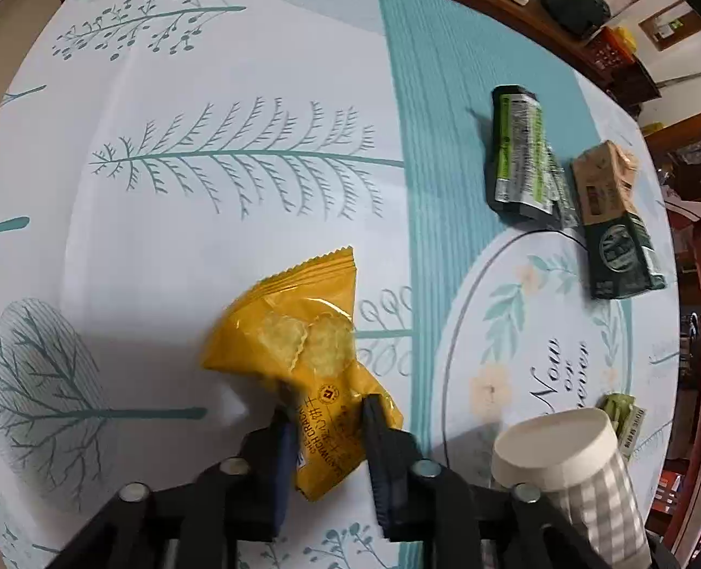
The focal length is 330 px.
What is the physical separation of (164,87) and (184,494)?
0.493ft

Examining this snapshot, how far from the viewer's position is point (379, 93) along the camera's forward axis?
13.9cm

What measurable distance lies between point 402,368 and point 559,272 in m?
0.11

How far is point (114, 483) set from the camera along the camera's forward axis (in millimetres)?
83

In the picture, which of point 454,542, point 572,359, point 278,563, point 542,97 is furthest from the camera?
point 542,97

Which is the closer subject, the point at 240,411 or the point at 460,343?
the point at 240,411

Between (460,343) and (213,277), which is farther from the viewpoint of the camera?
(460,343)

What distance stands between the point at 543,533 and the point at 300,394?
0.262 ft

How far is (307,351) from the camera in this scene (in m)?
0.10

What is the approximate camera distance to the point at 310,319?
0.10 metres

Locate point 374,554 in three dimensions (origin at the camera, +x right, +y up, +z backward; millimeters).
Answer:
(13, -114, -109)

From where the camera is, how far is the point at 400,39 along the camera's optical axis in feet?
0.49

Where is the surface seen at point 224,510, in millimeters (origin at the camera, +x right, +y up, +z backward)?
(-27, -48, -56)

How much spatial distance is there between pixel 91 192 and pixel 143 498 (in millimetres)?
108

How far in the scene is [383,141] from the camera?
0.442 feet

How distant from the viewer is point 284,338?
9.6 cm

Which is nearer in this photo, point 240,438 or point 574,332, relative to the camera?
point 240,438

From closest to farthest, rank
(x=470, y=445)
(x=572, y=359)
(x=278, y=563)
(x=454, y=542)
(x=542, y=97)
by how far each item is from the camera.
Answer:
(x=454, y=542)
(x=278, y=563)
(x=470, y=445)
(x=572, y=359)
(x=542, y=97)

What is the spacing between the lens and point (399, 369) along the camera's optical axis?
123mm

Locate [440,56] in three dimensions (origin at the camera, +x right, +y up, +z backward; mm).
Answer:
(55, 135, -158)

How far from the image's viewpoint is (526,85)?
183 millimetres

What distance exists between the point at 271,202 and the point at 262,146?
0.080ft

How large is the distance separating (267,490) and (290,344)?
0.141 ft
